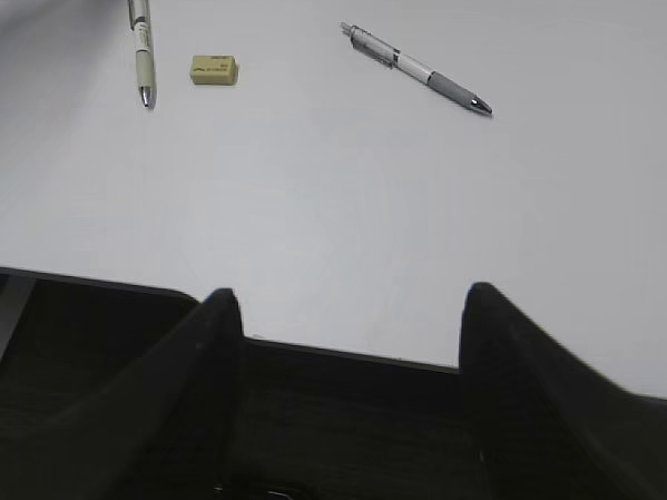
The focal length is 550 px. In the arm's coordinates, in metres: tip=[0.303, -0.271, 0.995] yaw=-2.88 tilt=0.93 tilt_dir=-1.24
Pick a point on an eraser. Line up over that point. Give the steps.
Eraser: pixel (213, 70)
Going straight down, the gripper lands at: (397, 485)
Error right in the image ≈ -0.121 m
Error up in the image ≈ 0.267 m
Image right, in the arm's axes = (cos(yaw), sin(yaw)) = (cos(-2.88), sin(-2.88)) = (-0.966, -0.259)
Image up, in the arm's axes = (-sin(yaw), cos(yaw)) = (0.259, -0.966)
Move = error right × image right + error up × image up = -0.121 × (-0.966, -0.259) + 0.267 × (0.259, -0.966) = (0.186, -0.227) m
Target = tip + move = (0.303, -0.271) + (0.186, -0.227) = (0.489, -0.498) m
Distance to move = √(0.186² + (-0.227)²) = 0.293 m
Already lined up (within 0.02 m)? 0.293 ≥ 0.02, so no
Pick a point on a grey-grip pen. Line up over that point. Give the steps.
Grey-grip pen: pixel (418, 70)
Going straight down, the gripper lands at: (397, 485)
Error right in the image ≈ 0.038 m
Error up in the image ≈ 0.258 m
Image right, in the arm's axes = (cos(yaw), sin(yaw)) = (cos(-2.88), sin(-2.88)) = (-0.966, -0.259)
Image up, in the arm's axes = (-sin(yaw), cos(yaw)) = (0.259, -0.966)
Move = error right × image right + error up × image up = 0.038 × (-0.966, -0.259) + 0.258 × (0.259, -0.966) = (0.030, -0.259) m
Target = tip + move = (0.303, -0.271) + (0.030, -0.259) = (0.333, -0.530) m
Distance to move = √(0.030² + (-0.259)²) = 0.261 m
Already lined up (within 0.02 m)? 0.261 ≥ 0.02, so no
